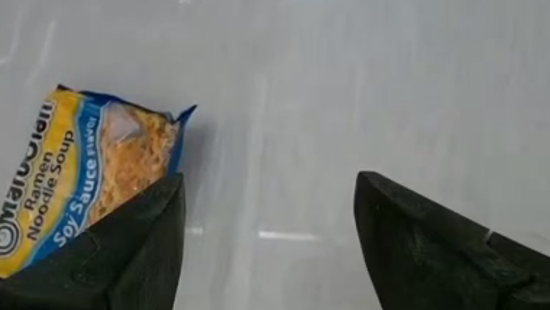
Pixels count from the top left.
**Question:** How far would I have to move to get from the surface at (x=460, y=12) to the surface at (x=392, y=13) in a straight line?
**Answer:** 1.5 inches

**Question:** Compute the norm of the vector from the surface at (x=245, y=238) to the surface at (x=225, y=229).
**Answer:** 0.5 inches

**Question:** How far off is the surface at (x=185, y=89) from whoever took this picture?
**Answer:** 11.8 inches

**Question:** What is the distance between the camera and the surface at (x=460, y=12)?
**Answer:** 10.8 inches

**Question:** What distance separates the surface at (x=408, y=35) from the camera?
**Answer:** 10.9 inches

